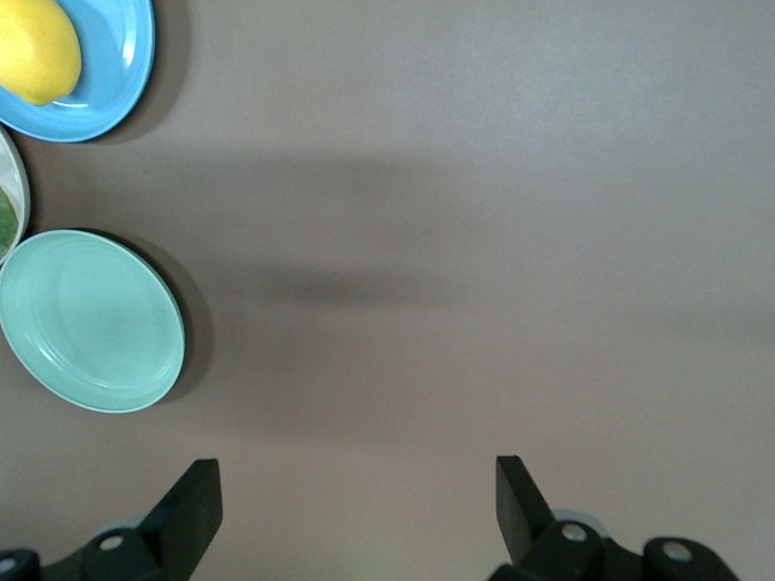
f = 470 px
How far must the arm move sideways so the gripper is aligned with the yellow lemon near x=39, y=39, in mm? 251 mm left.
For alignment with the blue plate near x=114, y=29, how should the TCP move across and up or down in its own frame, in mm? 215 mm left and 250 mm up.
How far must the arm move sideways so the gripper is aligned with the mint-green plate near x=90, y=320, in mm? 300 mm left.
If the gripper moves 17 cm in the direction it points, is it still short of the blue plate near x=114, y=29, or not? Yep.
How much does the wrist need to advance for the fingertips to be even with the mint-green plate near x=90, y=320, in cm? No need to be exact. 33 cm.
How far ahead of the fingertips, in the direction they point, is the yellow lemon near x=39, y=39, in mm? 216 mm.
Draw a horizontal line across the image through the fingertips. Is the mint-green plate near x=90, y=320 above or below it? Above.
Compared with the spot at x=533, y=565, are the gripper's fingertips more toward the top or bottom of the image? Top.
